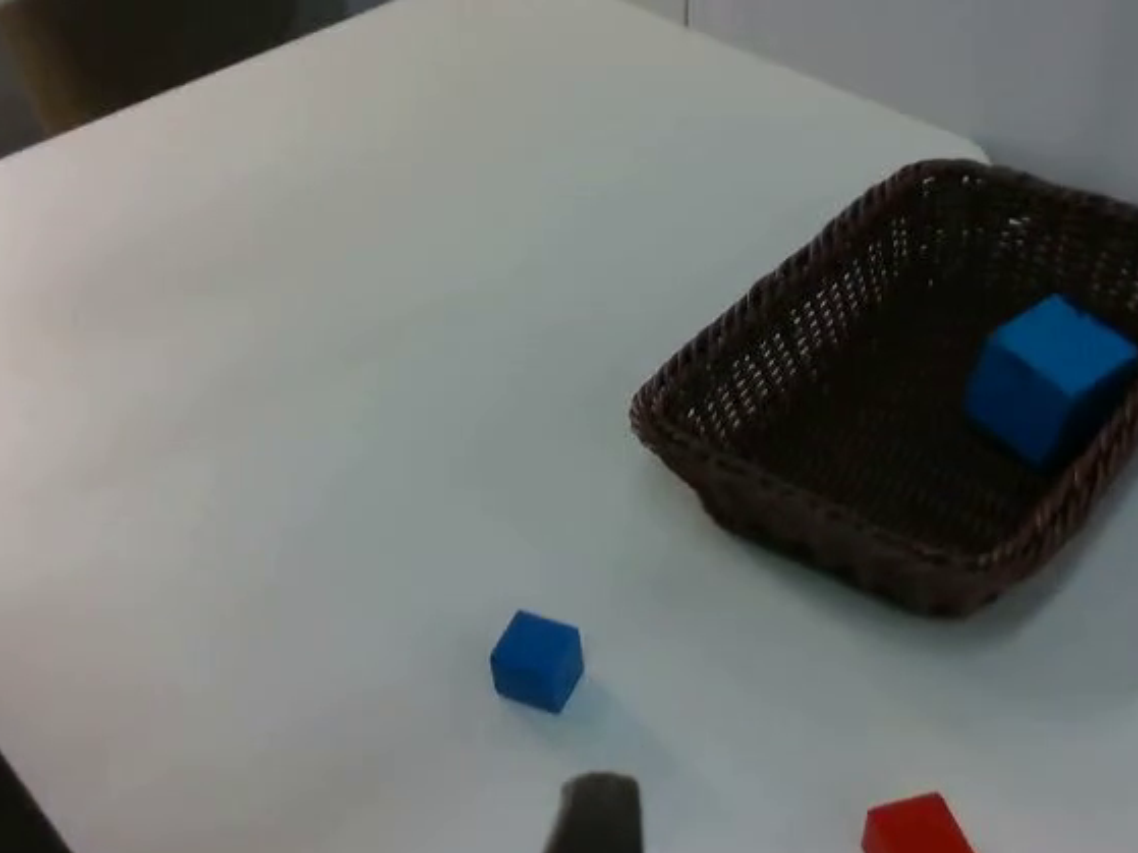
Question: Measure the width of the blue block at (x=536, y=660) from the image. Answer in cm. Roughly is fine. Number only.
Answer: 4

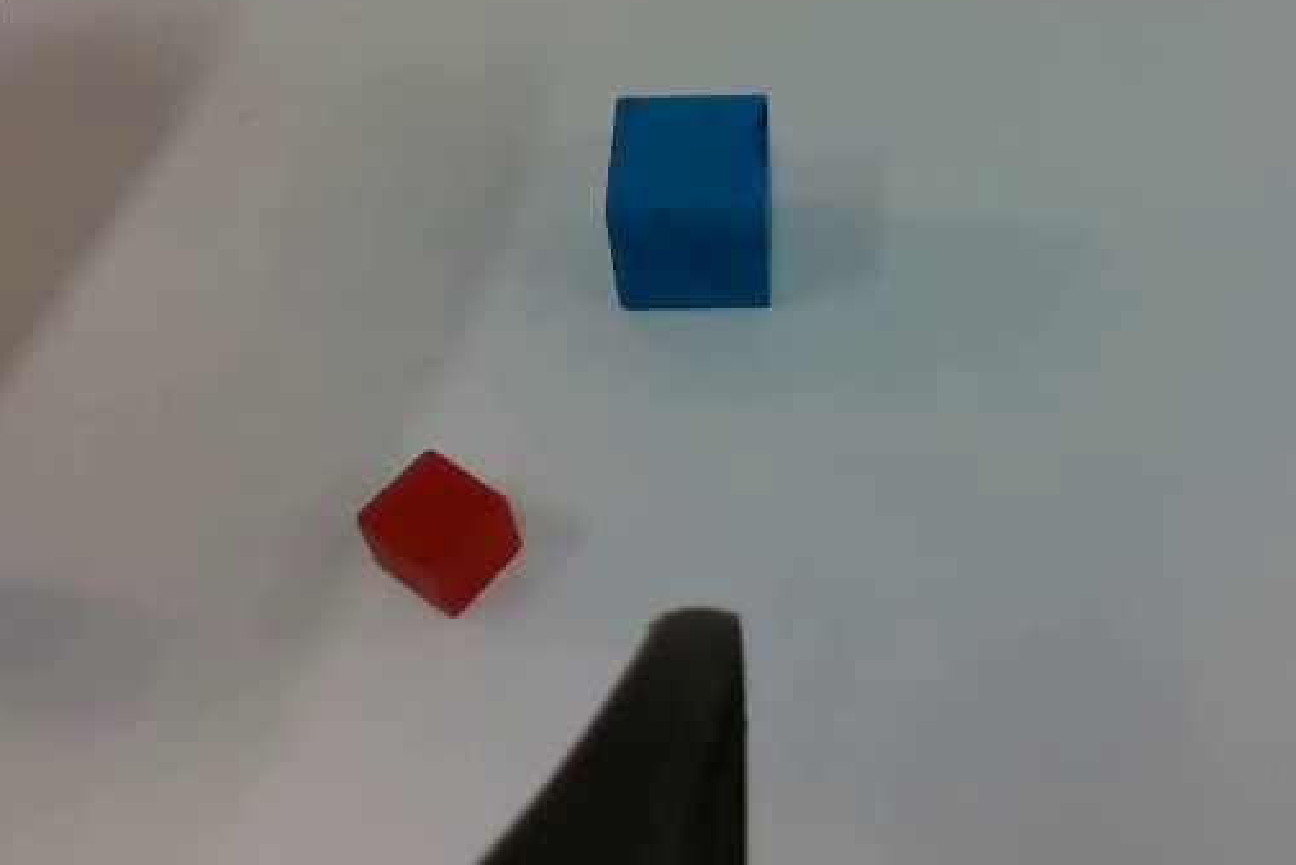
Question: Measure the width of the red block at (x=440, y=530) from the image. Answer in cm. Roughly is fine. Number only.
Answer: 4

